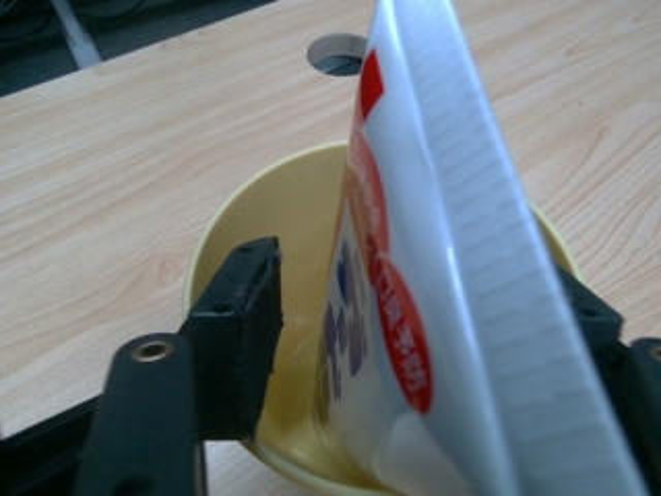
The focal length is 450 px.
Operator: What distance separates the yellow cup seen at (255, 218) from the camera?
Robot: From the viewpoint of this photo, the yellow cup seen at (255, 218) is 10.8 cm away.
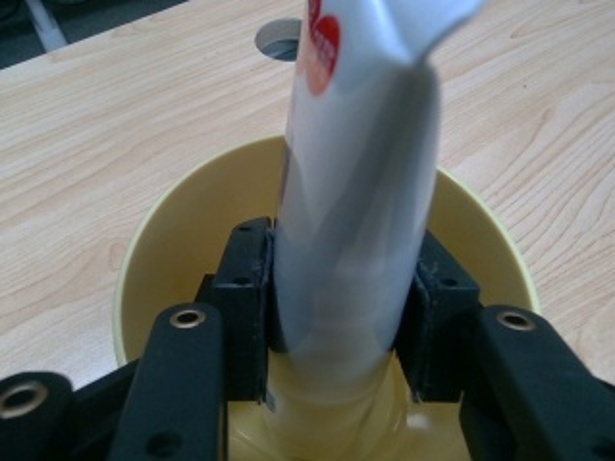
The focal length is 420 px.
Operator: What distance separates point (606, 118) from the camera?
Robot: From the viewpoint of this photo, point (606, 118) is 26.1 cm away.
